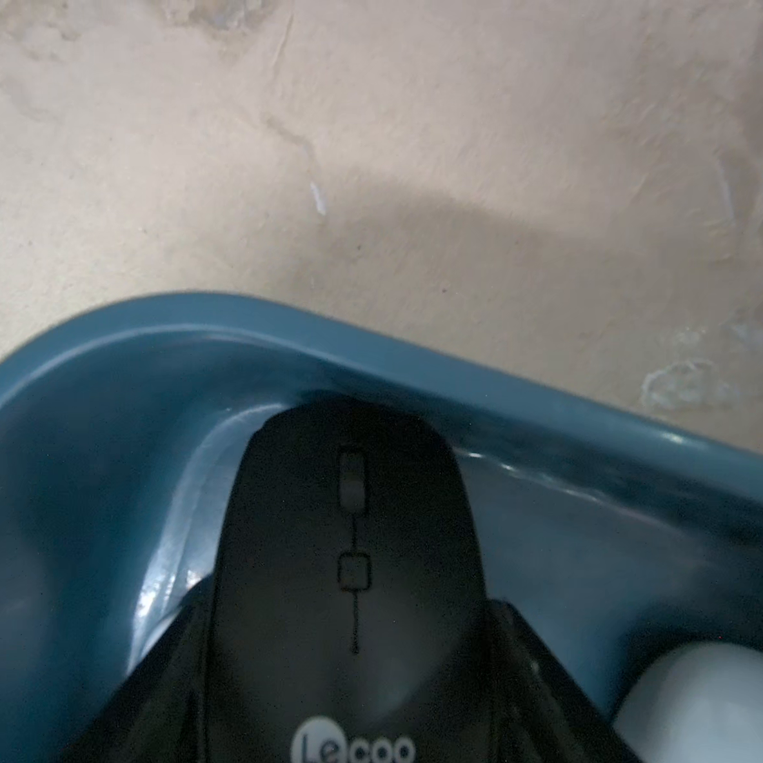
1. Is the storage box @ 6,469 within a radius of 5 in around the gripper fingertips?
yes
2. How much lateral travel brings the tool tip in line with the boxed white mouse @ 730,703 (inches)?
3.5 in right
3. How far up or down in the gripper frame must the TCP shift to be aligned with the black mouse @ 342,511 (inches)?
1.2 in up
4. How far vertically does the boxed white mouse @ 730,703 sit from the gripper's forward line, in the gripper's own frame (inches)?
0.8 in down
